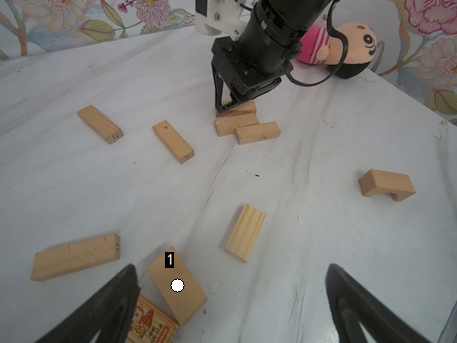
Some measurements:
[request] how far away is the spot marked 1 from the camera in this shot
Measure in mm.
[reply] roughly 184 millimeters
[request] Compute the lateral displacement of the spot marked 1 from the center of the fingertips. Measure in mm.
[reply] left 51 millimeters
